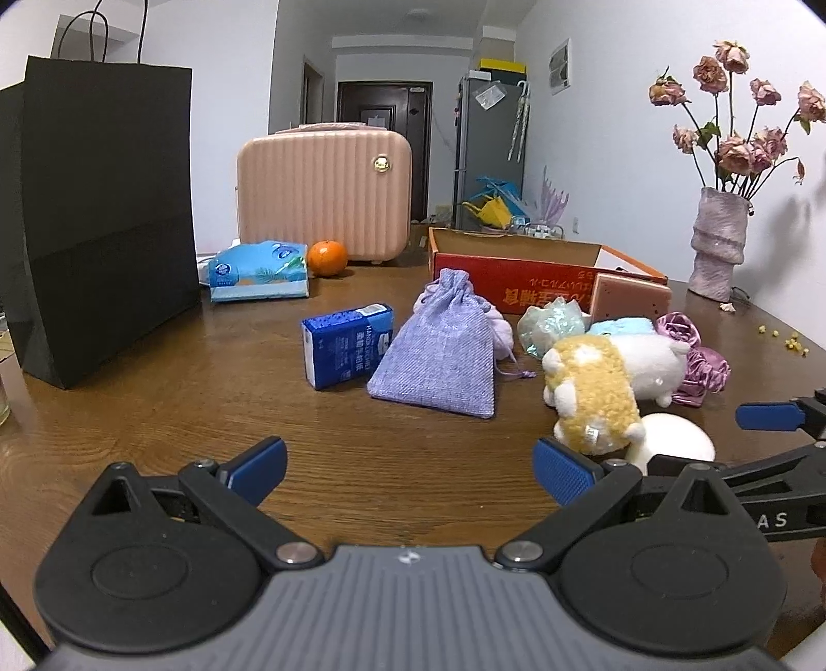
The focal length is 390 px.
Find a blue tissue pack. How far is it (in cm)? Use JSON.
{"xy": [345, 346], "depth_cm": 29.4}
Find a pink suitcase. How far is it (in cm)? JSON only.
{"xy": [314, 182], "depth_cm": 59.1}
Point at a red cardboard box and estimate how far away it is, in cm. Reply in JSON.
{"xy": [514, 271], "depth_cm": 44.4}
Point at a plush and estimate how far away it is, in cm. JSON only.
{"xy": [589, 390], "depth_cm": 21.5}
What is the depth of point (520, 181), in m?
2.96
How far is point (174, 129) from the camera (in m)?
0.35
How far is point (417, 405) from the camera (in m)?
0.29
